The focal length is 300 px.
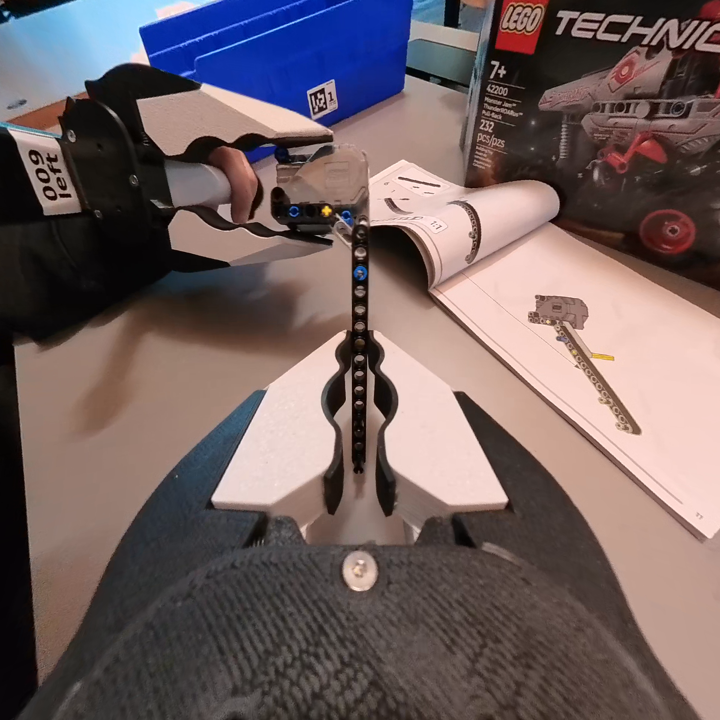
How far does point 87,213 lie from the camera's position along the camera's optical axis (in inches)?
7.62

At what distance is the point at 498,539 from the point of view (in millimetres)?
58

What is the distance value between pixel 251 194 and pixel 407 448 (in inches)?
9.01

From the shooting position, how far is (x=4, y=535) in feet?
0.604

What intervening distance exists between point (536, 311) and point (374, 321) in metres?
0.116

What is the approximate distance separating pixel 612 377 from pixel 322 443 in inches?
7.77

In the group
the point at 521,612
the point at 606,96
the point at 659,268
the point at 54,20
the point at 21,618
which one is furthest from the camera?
the point at 54,20

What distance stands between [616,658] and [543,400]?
0.164 m

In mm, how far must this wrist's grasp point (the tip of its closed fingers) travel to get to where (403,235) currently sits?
165

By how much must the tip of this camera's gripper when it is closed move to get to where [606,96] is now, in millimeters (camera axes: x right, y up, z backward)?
(152, 148, -33)

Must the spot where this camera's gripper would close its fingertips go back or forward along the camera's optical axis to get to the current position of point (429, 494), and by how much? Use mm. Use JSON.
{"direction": "back", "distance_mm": 88}

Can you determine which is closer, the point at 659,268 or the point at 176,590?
the point at 176,590

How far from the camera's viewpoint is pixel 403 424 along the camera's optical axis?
82 millimetres

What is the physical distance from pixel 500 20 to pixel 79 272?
35.4 cm

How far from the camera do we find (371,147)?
0.364 meters

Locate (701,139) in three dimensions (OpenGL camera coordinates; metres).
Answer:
(0.191, 0.124, -0.169)

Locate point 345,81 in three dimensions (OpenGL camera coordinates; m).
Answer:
(-0.018, 0.347, -0.376)

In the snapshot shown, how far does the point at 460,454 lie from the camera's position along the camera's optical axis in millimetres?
74

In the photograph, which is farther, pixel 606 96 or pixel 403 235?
pixel 403 235

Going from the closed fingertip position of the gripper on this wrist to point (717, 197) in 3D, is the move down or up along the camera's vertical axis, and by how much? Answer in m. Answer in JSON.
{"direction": "up", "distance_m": 0.082}

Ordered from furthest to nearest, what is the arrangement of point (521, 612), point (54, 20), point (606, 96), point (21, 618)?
point (54, 20)
point (606, 96)
point (21, 618)
point (521, 612)

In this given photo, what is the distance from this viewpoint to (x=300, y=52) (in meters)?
0.326

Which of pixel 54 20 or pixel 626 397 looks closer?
pixel 626 397

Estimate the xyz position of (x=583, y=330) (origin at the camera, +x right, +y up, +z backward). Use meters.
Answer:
(0.151, 0.020, -0.204)

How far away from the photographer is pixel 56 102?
0.527 m

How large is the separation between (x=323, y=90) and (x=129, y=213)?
1.042 feet

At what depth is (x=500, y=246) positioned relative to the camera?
0.235 metres
